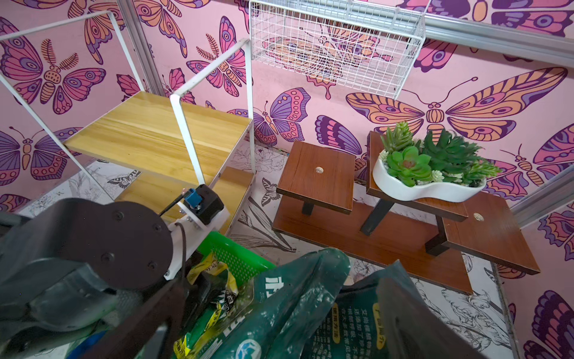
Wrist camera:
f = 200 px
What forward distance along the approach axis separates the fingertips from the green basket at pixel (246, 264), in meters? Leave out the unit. 0.217
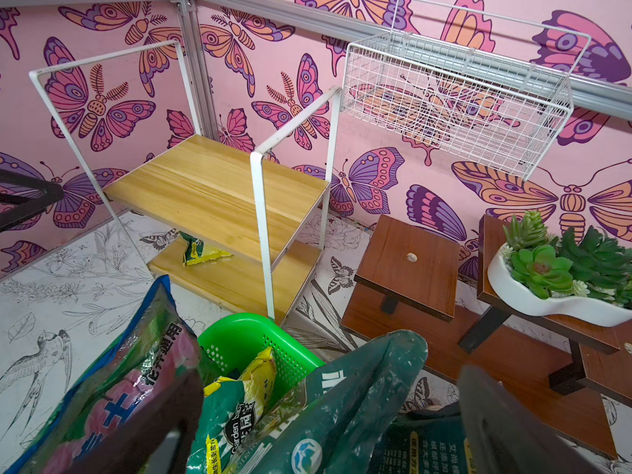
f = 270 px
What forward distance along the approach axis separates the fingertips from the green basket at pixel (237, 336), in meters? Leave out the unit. 0.237
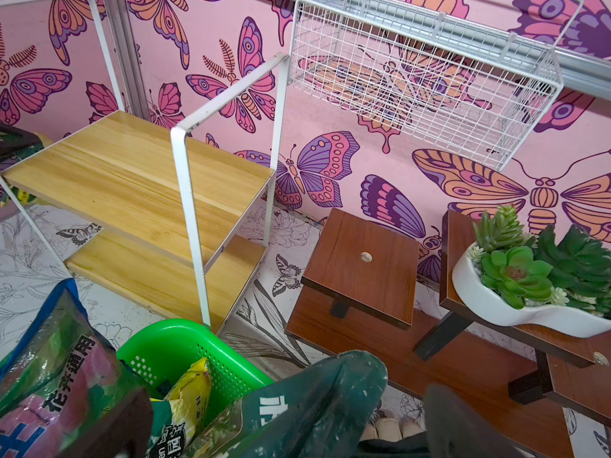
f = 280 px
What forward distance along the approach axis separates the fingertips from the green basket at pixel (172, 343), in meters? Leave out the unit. 0.222
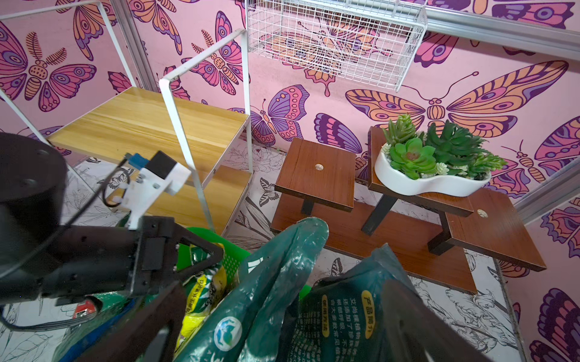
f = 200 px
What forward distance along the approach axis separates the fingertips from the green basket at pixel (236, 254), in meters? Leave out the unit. 0.209
